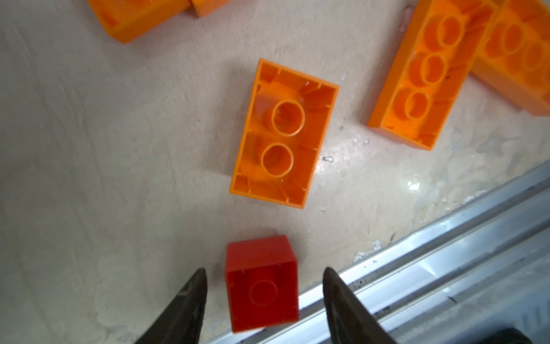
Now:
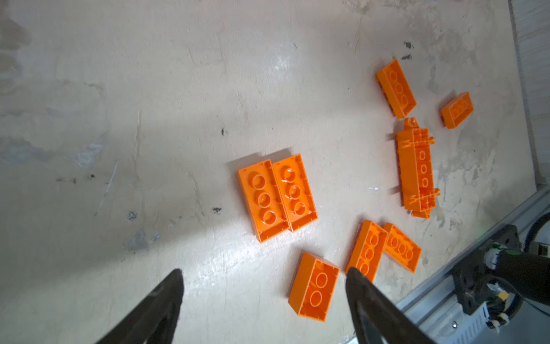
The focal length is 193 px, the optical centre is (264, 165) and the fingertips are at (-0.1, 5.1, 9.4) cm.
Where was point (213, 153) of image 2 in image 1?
out of view
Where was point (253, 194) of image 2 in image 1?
out of view
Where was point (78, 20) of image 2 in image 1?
out of view
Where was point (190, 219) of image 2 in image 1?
out of view
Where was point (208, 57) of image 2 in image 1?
out of view
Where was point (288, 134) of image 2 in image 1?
out of view
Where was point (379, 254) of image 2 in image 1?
[464, 68]
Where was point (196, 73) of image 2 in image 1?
out of view
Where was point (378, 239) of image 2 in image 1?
[463, 29]
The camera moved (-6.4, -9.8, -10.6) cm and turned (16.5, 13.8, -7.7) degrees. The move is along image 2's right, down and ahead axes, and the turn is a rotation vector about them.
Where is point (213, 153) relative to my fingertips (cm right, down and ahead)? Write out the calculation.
In image 1: out of view, so can't triangulate
Estimated depth ~ 17.1 cm
Right of the camera = (x - centre x) * depth / focal length = (213 - 264) * 17.1 / 193 = -4.5 cm
Down from the camera = (y - centre y) * depth / focal length = (153 - 165) * 17.1 / 193 = -1.1 cm
From the fingertips = (right, down, depth) - fingertips = (-4.5, -1.1, 17.1) - (-0.1, 5.1, 9.4) = (-4.4, -6.2, 7.7) cm
Between the fingers? no
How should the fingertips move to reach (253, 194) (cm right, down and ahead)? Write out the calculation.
In image 1: out of view, so can't triangulate
Estimated depth ~ 17.3 cm
Right of the camera ~ -1.0 cm
Down from the camera ~ 2.4 cm
From the fingertips = (right, down, depth) - fingertips = (-1.0, 2.4, 17.3) - (-0.1, 5.1, 9.4) = (-0.9, -2.7, 7.9) cm
Between the fingers? no
